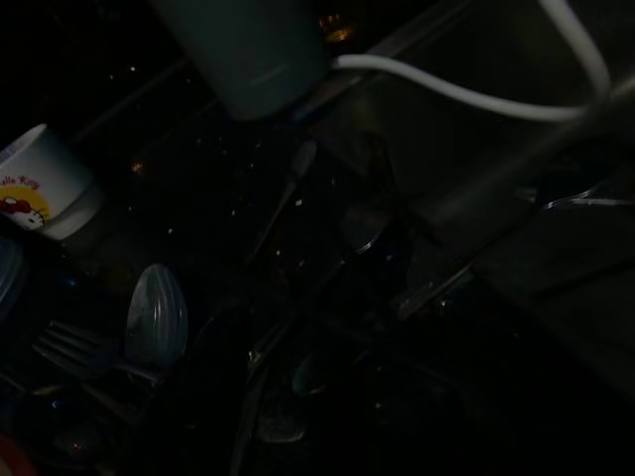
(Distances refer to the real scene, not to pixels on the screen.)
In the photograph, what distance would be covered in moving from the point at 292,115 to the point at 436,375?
1.074 feet

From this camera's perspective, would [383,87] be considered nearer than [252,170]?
No

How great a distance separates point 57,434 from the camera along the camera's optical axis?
179 mm

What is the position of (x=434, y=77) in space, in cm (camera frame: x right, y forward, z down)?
(10.3, 37.2, -14.8)

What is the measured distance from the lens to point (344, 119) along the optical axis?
1.192ft

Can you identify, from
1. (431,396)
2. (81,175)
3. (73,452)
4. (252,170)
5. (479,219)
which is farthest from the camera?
(479,219)

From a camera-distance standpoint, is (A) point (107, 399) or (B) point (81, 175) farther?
(B) point (81, 175)

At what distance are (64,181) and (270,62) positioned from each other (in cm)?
21.3

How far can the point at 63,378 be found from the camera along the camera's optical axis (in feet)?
0.71

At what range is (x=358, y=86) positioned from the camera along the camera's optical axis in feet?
1.23

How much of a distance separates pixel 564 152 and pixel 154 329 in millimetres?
471

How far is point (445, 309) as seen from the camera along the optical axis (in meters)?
0.09

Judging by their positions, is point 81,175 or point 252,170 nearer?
point 252,170

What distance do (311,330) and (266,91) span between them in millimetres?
269

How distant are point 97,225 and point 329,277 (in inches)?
11.20

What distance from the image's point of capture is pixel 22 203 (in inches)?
13.65

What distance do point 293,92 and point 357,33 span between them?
11.1 cm

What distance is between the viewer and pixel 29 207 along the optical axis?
350 millimetres

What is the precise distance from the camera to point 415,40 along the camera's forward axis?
0.38 meters

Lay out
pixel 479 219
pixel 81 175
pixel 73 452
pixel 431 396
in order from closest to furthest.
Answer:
pixel 431 396 → pixel 73 452 → pixel 81 175 → pixel 479 219

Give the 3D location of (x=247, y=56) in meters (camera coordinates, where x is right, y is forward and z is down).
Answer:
(-0.059, 0.315, -0.143)

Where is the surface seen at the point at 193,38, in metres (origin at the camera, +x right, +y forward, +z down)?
(-0.099, 0.308, -0.153)

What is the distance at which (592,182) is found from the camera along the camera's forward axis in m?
0.42
